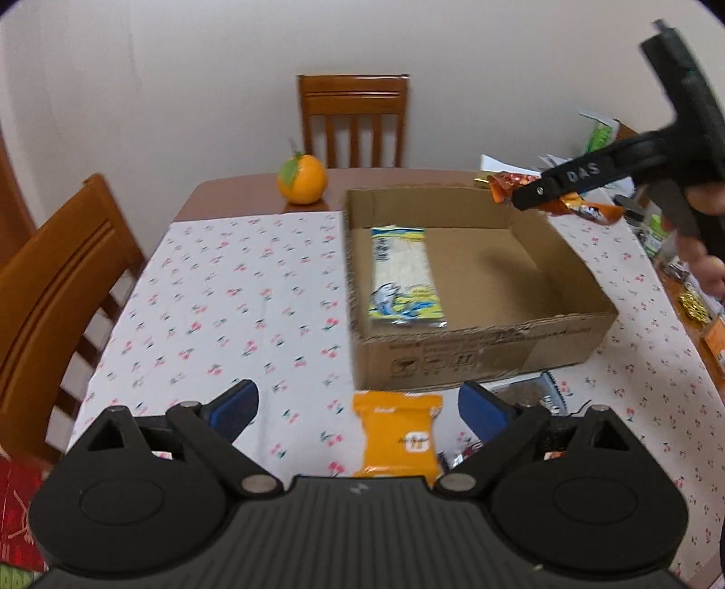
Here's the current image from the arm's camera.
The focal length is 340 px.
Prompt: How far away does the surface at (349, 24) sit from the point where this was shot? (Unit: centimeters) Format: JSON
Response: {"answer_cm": 86.1}

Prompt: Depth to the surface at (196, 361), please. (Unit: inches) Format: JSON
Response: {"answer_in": 11.9}

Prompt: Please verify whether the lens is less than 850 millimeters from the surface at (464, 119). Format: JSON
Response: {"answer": false}

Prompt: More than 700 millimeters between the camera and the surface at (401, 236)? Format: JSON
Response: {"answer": false}

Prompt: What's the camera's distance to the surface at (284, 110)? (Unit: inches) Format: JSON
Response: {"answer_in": 42.3}

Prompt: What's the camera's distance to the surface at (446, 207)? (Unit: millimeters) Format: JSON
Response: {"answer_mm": 434}

